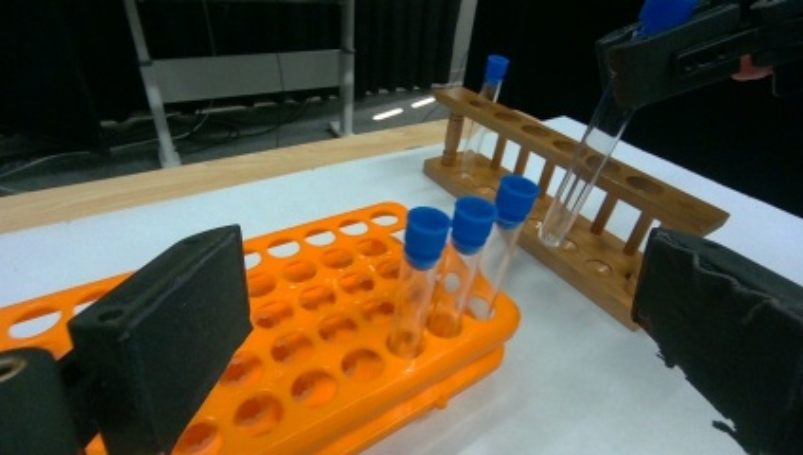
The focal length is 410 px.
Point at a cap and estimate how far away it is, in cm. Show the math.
Location: (476, 211)
Endpoints: (458, 249), (481, 199)
Apparent size = √((481 − 458)² + (249 − 199)²) = 55 px
Physical size ≈ 2.1 cm
Depth = focal length × physical size / apparent size = 410 × 2.1 / 55 = 15.7 cm
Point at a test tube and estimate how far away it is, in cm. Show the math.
Location: (427, 220)
Endpoints: (399, 279), (432, 285)
Apparent size = √((432 − 399)² + (285 − 279)²) = 34 px
Physical size ≈ 1.3 cm
Depth = focal length × physical size / apparent size = 410 × 1.3 / 34 = 15.7 cm
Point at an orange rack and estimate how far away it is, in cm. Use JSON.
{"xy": [317, 393], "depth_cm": 16.9}
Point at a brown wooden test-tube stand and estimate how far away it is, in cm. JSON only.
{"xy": [595, 260], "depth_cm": 30.7}
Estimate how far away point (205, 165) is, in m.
0.436
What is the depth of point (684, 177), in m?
0.470
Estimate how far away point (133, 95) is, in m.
1.847
